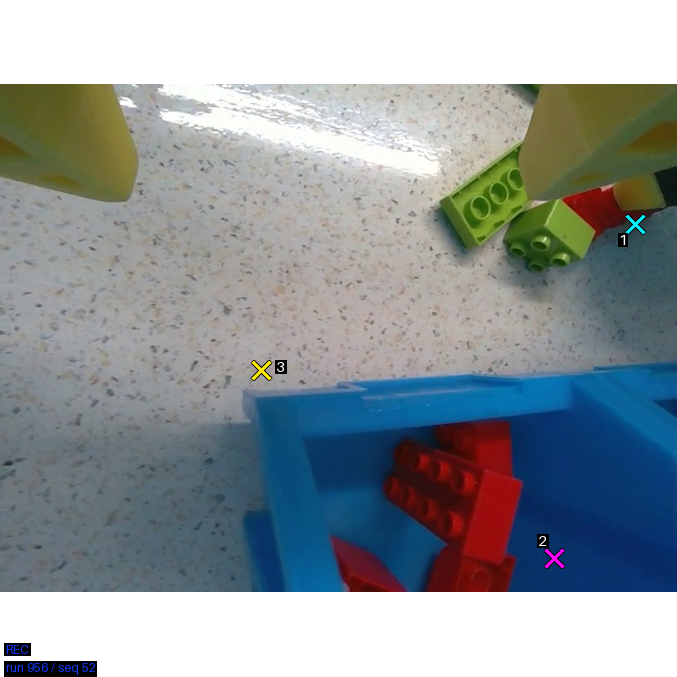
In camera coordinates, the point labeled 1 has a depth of twenty-eight centimetres.
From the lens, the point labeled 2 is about nineteen centimetres away.
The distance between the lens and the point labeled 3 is nineteen centimetres.
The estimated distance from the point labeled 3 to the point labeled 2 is sixteen centimetres.
